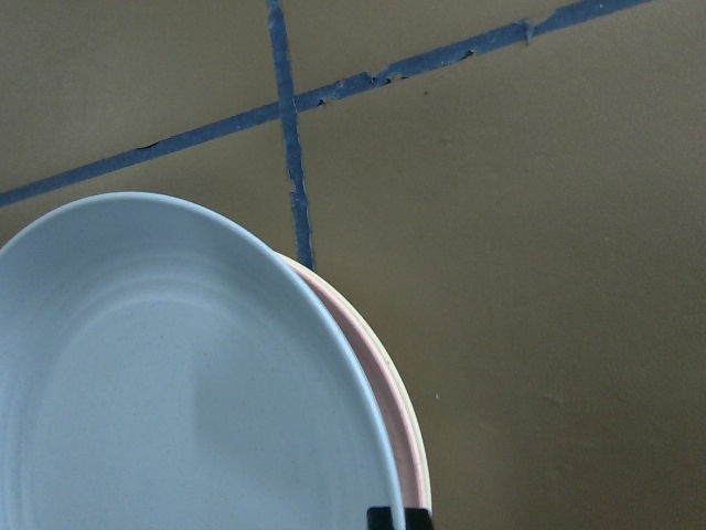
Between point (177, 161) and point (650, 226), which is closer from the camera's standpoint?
point (650, 226)

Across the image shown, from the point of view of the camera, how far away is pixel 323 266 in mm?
261

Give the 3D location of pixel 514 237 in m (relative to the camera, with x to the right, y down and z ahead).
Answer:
(0.072, -0.011, 0.230)

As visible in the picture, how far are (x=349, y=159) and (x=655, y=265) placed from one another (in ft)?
0.485

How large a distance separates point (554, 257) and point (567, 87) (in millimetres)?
76

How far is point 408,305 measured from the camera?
0.244m

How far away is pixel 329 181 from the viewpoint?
266 millimetres

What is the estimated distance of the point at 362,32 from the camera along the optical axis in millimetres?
267

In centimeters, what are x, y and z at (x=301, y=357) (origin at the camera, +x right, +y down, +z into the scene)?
(-2.0, 3.5, 19.0)

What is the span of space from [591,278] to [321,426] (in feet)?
0.424

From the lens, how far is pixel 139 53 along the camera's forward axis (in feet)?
1.061

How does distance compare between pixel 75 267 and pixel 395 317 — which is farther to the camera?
pixel 395 317

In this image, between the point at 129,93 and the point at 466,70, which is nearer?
the point at 466,70

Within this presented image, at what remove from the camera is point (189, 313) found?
20.4 centimetres

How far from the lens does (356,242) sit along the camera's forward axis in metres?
0.257

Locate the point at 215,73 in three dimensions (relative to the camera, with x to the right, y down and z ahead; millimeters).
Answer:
(-82, -112, 300)

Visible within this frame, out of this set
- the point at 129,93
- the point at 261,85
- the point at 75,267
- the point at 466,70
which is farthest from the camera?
the point at 129,93

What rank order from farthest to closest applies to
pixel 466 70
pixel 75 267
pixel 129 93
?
pixel 129 93 > pixel 466 70 > pixel 75 267

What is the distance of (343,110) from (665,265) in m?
0.166

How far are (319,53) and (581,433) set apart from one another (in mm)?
226

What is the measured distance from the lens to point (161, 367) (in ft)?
0.674

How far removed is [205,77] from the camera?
0.302 metres

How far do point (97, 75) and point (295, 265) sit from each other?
207 millimetres
